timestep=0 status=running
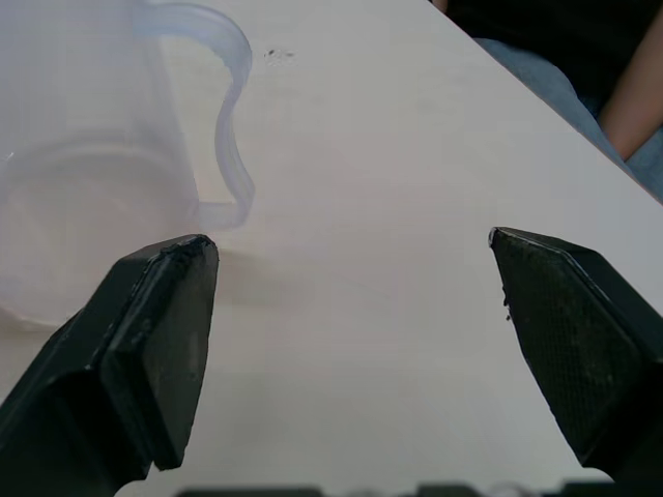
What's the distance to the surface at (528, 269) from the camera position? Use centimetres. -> about 8.3 centimeters
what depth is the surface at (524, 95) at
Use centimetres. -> about 31.2 centimeters
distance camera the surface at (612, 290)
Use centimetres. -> about 6.5 centimeters
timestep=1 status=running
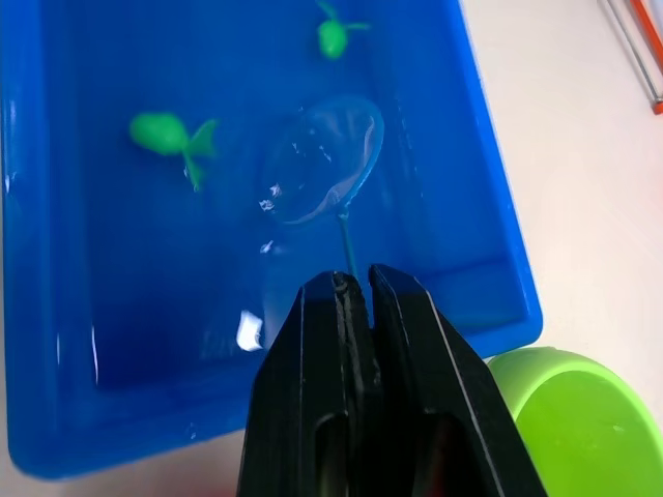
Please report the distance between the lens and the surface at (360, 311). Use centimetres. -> about 7.4 centimeters
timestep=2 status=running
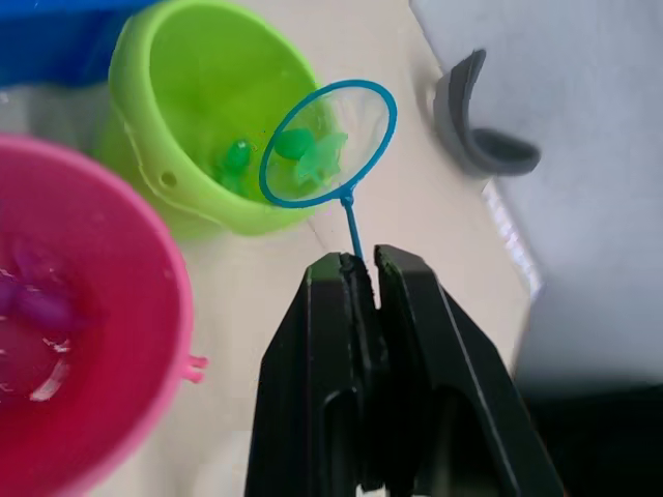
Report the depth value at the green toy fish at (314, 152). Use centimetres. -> about 19.6 centimeters
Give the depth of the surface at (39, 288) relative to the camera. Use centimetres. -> about 17.3 centimeters
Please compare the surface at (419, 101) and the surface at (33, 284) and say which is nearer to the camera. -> the surface at (33, 284)
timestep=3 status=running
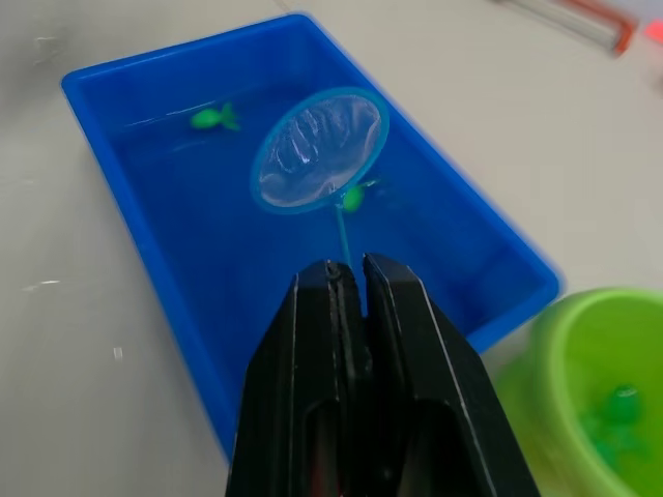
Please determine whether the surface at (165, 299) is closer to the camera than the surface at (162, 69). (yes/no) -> yes
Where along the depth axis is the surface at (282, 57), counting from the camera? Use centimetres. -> about 32.5 centimeters
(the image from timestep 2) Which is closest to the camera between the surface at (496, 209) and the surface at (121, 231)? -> the surface at (121, 231)
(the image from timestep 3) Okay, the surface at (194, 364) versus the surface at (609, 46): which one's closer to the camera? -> the surface at (194, 364)
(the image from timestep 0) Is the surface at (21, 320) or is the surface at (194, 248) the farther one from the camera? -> the surface at (21, 320)
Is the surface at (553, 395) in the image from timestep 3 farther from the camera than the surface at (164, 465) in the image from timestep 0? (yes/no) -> yes
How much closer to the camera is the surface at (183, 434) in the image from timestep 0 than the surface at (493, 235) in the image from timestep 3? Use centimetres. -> 15.0 centimeters
